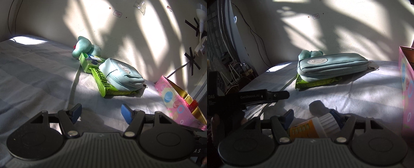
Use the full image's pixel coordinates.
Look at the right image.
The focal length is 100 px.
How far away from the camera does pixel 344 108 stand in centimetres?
17.2

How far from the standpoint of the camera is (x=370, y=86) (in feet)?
0.647

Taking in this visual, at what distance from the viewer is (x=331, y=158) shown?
3.9 centimetres

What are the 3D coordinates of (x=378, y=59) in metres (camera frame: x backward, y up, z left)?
(-0.309, 0.122, -0.264)

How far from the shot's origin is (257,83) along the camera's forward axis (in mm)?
458

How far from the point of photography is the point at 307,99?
0.751 ft

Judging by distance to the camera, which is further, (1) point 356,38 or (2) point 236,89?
(2) point 236,89

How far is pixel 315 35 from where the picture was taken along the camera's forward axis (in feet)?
1.331

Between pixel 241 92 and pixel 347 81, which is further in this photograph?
pixel 347 81

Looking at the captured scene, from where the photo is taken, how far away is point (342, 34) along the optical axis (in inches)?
13.26

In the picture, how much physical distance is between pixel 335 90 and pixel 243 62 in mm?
1009

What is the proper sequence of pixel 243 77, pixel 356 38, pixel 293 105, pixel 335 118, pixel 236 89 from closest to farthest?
pixel 335 118, pixel 293 105, pixel 356 38, pixel 236 89, pixel 243 77

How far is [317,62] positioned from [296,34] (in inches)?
12.24

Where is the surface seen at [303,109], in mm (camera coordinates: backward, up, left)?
(-207, -44, 21)

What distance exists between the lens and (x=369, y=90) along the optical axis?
18.7 centimetres

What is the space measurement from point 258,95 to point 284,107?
100mm

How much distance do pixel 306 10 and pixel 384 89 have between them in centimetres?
43.7
